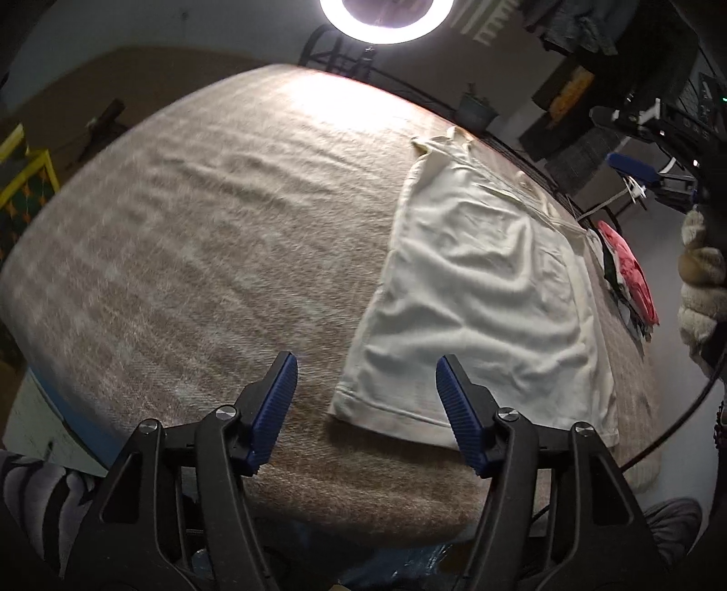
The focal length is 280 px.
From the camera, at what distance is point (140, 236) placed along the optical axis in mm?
150

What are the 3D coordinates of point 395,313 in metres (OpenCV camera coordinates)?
(0.019, 0.016, 0.174)

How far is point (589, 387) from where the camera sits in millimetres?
217

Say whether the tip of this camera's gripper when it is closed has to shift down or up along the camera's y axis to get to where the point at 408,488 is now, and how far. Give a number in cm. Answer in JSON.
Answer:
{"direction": "down", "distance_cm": 7.9}

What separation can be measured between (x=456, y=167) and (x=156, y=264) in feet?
1.162

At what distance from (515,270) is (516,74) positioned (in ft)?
4.420

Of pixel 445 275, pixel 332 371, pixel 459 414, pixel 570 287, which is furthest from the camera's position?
pixel 570 287

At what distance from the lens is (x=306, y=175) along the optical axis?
234mm

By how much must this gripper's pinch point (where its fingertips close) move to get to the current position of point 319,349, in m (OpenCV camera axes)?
(-0.026, 0.001, 0.026)

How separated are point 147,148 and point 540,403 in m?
0.444

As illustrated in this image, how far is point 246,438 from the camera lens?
67 mm

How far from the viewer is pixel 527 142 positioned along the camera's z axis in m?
0.900

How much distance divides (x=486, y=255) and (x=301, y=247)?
17.4 centimetres

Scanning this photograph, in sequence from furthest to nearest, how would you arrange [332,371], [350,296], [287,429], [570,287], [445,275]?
1. [570,287]
2. [445,275]
3. [350,296]
4. [332,371]
5. [287,429]

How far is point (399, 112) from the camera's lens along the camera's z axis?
0.426 meters

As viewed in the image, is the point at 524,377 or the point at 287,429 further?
the point at 524,377

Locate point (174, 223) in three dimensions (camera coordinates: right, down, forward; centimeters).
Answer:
(-13.8, -4.6, 16.4)

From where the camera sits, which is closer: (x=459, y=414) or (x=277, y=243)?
(x=459, y=414)

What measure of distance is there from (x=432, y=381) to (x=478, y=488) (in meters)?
0.084

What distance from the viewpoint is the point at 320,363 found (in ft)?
0.500

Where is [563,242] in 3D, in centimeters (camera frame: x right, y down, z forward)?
(31.9, -7.2, 36.4)

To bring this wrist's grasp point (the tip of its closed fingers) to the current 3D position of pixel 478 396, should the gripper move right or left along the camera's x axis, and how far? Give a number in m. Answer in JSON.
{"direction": "right", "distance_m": 0.039}

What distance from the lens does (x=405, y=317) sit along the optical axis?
0.177 meters

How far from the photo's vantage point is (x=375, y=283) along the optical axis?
0.194 metres

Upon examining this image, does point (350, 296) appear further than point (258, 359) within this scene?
Yes

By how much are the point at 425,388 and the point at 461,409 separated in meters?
0.081

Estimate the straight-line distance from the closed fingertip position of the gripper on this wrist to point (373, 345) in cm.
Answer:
3.0
